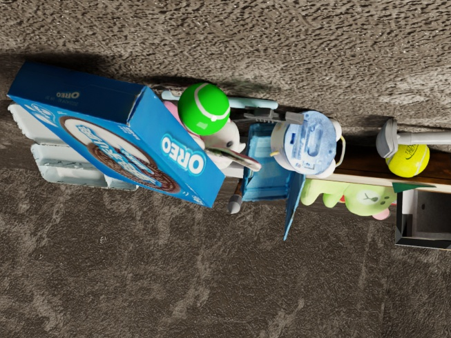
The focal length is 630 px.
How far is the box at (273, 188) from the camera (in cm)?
103.6
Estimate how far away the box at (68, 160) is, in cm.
111.0
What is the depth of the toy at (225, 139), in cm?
92.5
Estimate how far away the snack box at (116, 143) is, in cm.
82.6
